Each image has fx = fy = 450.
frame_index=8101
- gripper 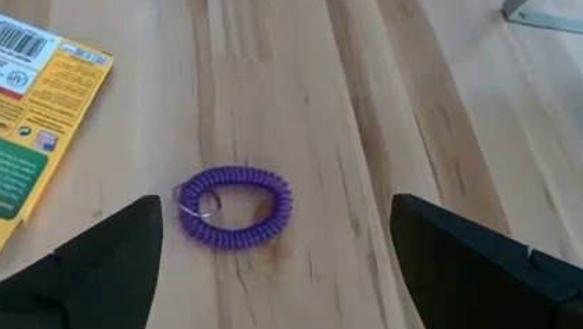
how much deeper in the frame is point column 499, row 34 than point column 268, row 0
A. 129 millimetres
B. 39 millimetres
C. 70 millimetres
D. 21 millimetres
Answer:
C. 70 millimetres
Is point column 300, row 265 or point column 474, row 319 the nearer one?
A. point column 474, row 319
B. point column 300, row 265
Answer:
A. point column 474, row 319
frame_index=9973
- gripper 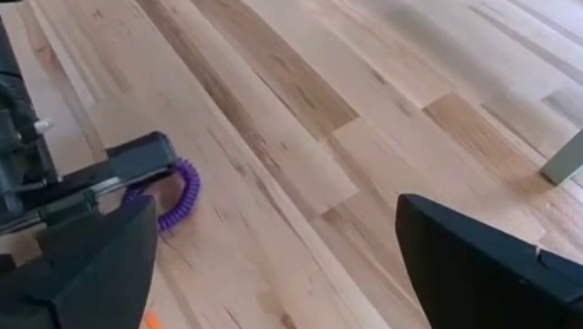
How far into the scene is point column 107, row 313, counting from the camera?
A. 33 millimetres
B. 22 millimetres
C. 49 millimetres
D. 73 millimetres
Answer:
D. 73 millimetres
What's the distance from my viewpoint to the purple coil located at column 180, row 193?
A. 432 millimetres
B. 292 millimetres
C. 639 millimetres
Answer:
B. 292 millimetres
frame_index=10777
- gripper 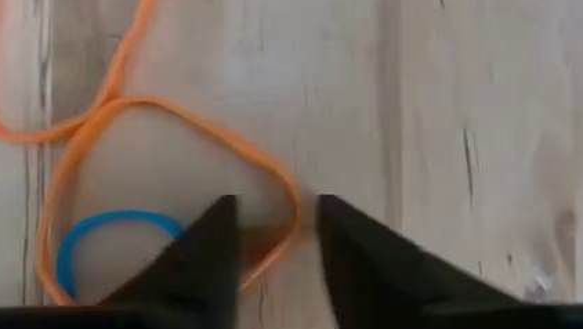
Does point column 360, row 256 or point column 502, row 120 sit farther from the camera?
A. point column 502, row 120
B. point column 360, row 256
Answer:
A. point column 502, row 120
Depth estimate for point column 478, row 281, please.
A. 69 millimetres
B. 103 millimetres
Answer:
A. 69 millimetres
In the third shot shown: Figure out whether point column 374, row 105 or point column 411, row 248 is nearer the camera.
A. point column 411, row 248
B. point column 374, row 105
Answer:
A. point column 411, row 248
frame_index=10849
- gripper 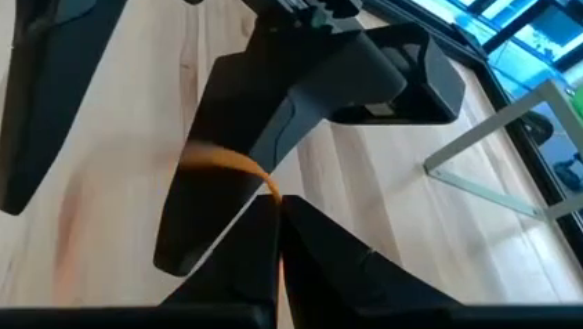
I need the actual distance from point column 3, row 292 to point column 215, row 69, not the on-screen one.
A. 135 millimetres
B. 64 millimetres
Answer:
A. 135 millimetres
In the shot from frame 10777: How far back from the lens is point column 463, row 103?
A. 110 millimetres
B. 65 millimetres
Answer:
A. 110 millimetres
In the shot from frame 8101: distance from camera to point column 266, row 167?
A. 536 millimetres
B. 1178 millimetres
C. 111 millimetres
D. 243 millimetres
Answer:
D. 243 millimetres
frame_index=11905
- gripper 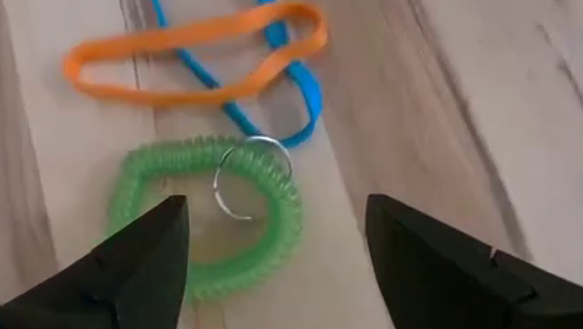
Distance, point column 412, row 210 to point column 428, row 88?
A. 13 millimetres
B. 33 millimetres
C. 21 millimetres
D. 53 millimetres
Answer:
D. 53 millimetres
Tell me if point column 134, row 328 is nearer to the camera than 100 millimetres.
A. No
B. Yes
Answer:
B. Yes
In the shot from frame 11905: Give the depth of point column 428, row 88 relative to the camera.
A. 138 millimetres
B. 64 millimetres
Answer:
A. 138 millimetres
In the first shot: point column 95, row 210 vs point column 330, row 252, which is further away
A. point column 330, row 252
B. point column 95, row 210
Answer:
A. point column 330, row 252
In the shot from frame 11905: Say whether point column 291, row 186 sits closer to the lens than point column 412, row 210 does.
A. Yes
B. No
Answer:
B. No
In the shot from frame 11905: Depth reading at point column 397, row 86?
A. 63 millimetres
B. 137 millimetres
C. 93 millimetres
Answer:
B. 137 millimetres
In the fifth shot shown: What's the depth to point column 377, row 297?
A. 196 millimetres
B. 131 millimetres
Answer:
B. 131 millimetres
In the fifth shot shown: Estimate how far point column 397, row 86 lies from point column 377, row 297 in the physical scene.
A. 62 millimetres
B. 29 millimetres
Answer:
A. 62 millimetres
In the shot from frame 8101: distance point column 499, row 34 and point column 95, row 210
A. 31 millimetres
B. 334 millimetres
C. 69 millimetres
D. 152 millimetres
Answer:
B. 334 millimetres
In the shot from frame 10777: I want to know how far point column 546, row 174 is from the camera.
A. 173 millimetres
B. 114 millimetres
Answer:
B. 114 millimetres
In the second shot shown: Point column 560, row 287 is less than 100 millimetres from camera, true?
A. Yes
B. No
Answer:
A. Yes
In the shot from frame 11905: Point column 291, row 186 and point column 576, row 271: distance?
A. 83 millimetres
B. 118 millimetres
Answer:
A. 83 millimetres
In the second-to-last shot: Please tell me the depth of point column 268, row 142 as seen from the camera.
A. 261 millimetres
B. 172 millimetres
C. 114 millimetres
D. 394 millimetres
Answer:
C. 114 millimetres
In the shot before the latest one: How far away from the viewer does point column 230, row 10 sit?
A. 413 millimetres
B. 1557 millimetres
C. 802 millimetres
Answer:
A. 413 millimetres
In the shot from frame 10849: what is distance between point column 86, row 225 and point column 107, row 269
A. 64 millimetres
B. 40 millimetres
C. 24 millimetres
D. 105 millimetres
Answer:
C. 24 millimetres
